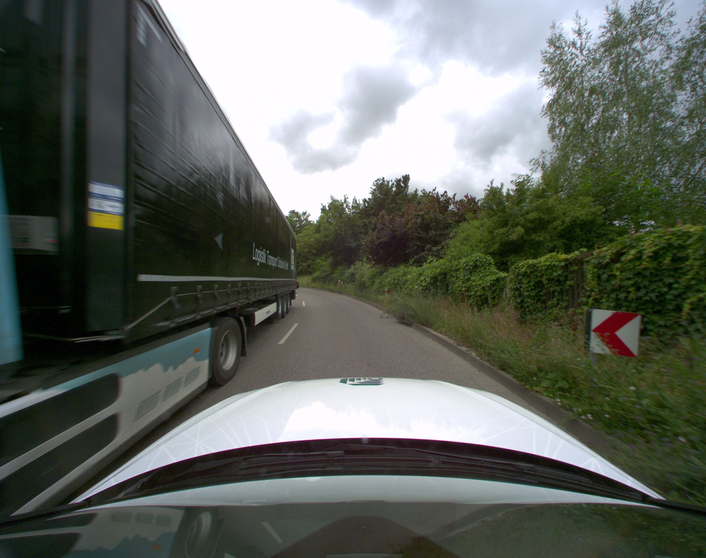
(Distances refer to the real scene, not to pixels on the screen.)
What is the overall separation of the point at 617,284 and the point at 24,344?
544 centimetres

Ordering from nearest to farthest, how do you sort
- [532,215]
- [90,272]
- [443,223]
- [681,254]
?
[90,272] < [681,254] < [532,215] < [443,223]

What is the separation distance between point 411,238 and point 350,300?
6.31 meters

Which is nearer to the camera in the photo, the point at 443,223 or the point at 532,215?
the point at 532,215

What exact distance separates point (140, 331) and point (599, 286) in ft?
17.3

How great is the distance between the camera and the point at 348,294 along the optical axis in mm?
21776

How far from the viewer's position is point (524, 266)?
534cm

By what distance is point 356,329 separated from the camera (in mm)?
8105

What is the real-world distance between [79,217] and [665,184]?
44.1 feet

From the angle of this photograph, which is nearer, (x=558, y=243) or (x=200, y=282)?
(x=200, y=282)

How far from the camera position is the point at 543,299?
501cm

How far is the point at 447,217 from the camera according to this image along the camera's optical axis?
1353cm

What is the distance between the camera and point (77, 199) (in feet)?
5.67

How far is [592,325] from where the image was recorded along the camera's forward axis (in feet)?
10.2

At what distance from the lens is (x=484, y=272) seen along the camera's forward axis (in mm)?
7066

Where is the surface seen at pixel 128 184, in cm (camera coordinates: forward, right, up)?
(206, -180, 72)

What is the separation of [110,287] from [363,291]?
18.6 m

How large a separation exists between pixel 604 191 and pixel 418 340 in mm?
7585

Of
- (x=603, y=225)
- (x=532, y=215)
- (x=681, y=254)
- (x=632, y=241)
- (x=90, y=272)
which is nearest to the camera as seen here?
(x=90, y=272)

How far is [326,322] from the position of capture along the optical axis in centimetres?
960

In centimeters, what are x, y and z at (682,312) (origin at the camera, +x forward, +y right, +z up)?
(278, 342, -36)

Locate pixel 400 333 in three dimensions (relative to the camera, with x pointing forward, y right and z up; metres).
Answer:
(7.42, 1.20, -1.55)

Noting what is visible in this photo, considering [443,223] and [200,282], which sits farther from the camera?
[443,223]
